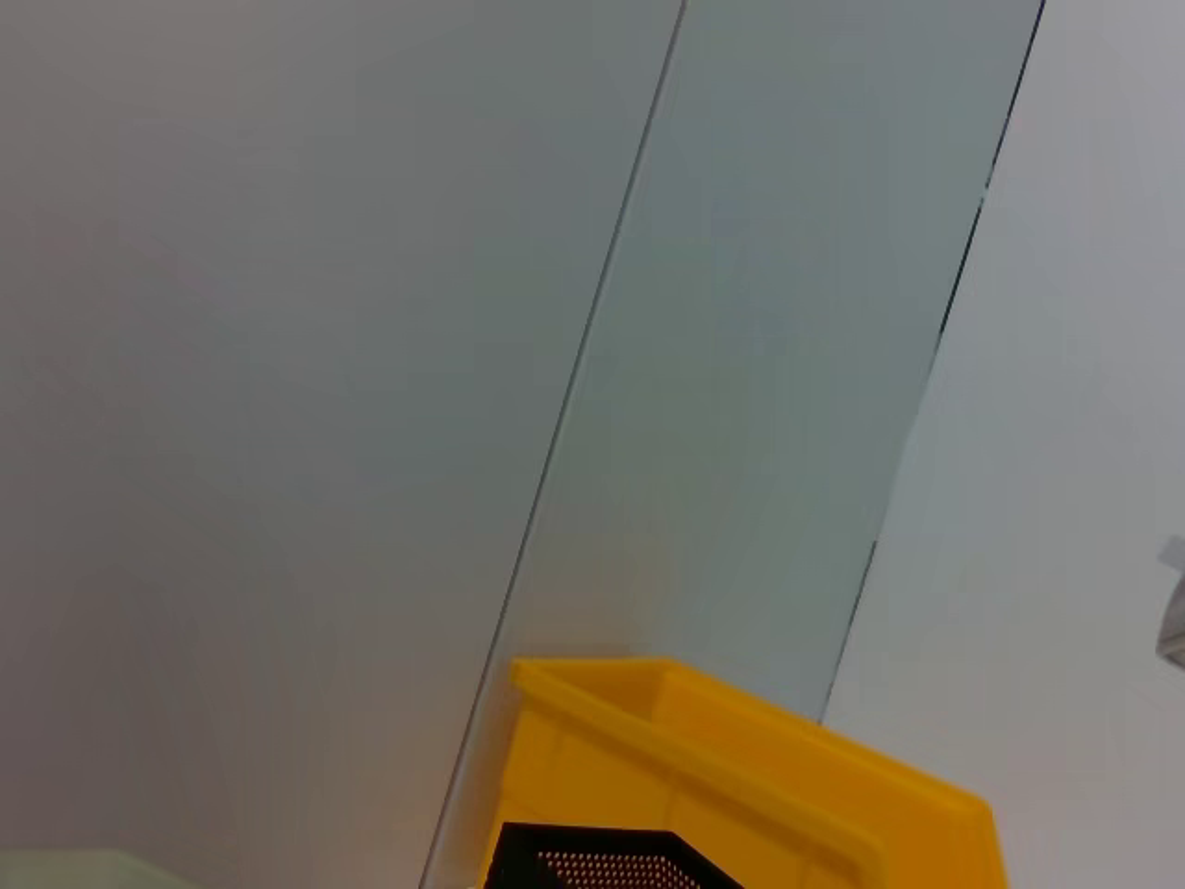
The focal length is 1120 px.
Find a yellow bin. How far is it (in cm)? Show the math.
Position in the image: (648, 745)
Endpoints: (509, 757), (974, 797)
Apparent span = √((974 − 509)² + (797 − 757)²) = 467 px
Actual span ≈ 21.7 cm
Depth = focal length × actual span / apparent span = 1120 × 21.7 / 467 = 52.0 cm
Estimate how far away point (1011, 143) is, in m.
0.839
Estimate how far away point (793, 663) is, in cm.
79.9
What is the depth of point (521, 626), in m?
0.544
